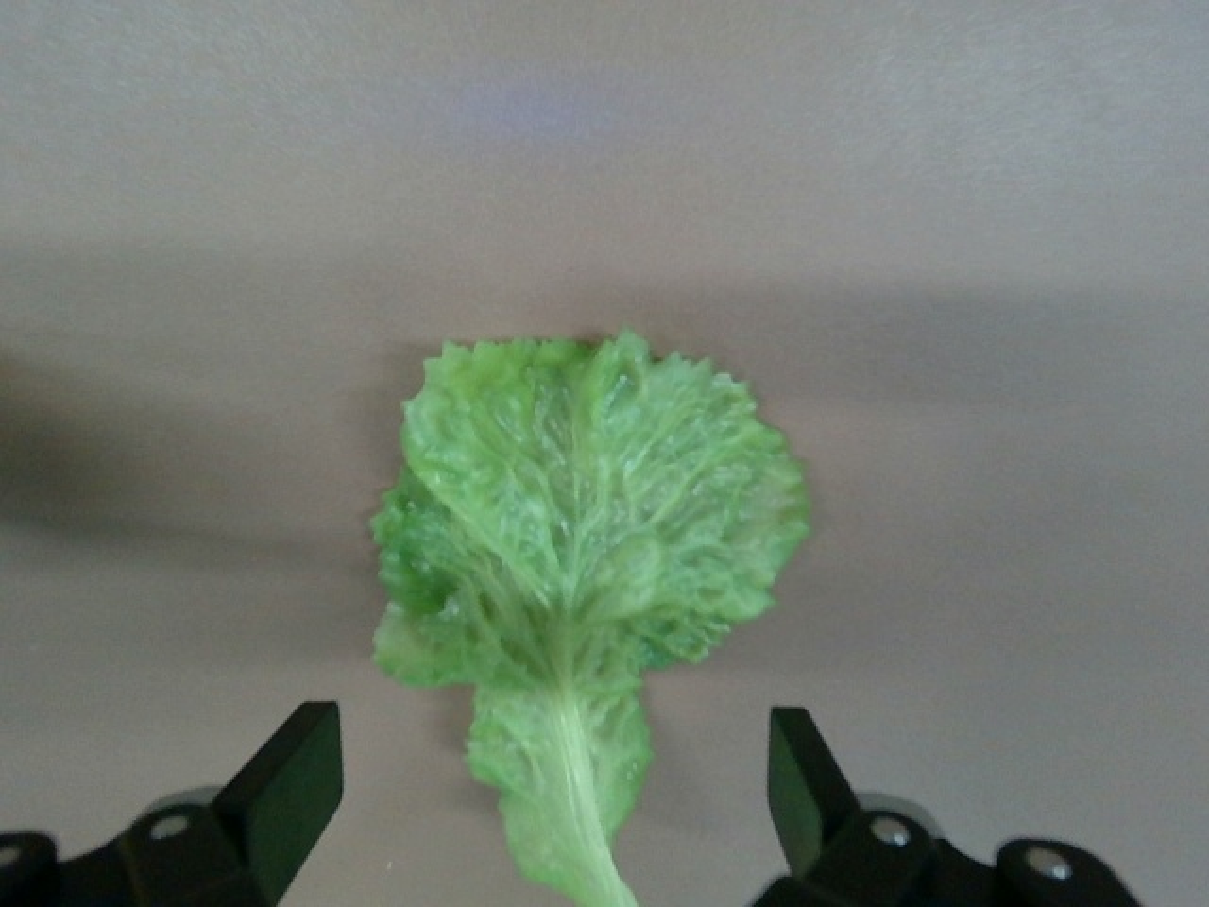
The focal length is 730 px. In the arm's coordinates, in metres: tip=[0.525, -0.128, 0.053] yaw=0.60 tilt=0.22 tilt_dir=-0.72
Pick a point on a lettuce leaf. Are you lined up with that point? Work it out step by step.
Lettuce leaf: at (580, 565)
Going straight down, the gripper lands at: (560, 636)
Offset right in the picture ≈ 0.006 m
Offset up in the picture ≈ 0.021 m
Picture right, in the arm's axes = (cos(yaw), sin(yaw)) = (cos(0.60), sin(0.60)) = (0.825, 0.565)
Picture up, in the arm's axes = (-sin(yaw), cos(yaw)) = (-0.565, 0.825)
Move = offset right × picture right + offset up × picture up = 0.006 × (0.825, 0.565) + 0.021 × (-0.565, 0.825) = (-0.007, 0.021) m
Target = tip + move = (0.525, -0.128) + (-0.007, 0.021) = (0.518, -0.107) m
Distance to move = √((-0.007)² + 0.021²) = 0.022 m
Lined up (within 0.02 m)? 0.022 ≥ 0.02, so no
